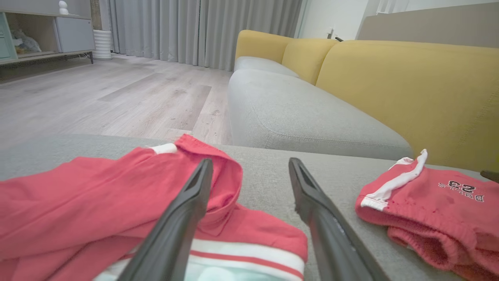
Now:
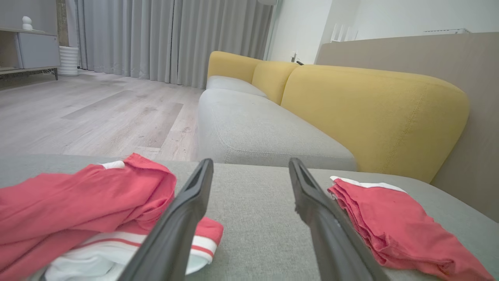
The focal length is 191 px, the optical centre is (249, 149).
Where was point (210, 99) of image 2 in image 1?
[242, 80]
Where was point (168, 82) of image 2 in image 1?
[196, 64]
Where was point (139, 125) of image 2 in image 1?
[170, 108]
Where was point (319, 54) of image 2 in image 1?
[361, 28]
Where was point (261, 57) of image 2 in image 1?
[292, 35]
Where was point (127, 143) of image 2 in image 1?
[160, 125]
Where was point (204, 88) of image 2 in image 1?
[232, 70]
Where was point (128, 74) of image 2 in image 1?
[158, 57]
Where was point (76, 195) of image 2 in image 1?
[122, 189]
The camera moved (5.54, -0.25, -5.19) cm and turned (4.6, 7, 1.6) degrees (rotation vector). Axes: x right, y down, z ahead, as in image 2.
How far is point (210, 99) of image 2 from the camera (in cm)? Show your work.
Match in image 1: (242, 80)
Lens distortion: small
With the camera's turn undone = (242, 80) rotated by (-4.6, -7, -1.6) degrees = (217, 97)
Disparity in x = 217 - 210 = 7 px, too small to triangulate
Depth by eye: about 111.8 cm
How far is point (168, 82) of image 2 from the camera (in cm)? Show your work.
Match in image 1: (196, 64)
Lens distortion: small
With the camera's turn undone = (196, 64) rotated by (-4.6, -7, -1.6) degrees = (170, 80)
Disparity in x = 170 - 168 = 2 px, too small to triangulate
Depth by eye: about 328.1 cm
